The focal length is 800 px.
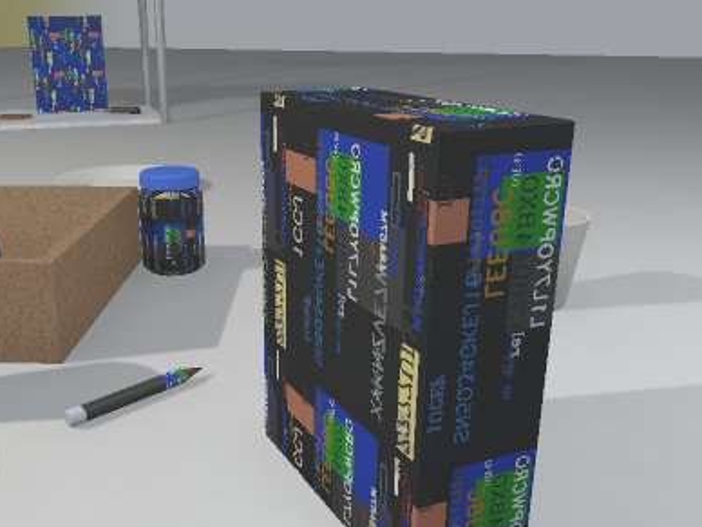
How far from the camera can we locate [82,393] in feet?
1.68

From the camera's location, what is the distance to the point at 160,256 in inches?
29.29

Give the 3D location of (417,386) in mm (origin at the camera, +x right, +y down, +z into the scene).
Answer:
(25, 47, 309)

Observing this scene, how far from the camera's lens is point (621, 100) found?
2.33m

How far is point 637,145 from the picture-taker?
5.075 feet

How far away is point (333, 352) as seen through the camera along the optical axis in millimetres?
371

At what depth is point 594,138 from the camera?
163.2cm

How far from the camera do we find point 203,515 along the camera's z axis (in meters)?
0.39

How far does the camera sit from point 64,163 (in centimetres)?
132.0

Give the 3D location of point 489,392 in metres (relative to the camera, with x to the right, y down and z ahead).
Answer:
(0.054, 0.051, 0.320)

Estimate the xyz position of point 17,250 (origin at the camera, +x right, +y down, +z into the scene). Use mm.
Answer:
(-336, -13, 787)

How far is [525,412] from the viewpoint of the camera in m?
0.33
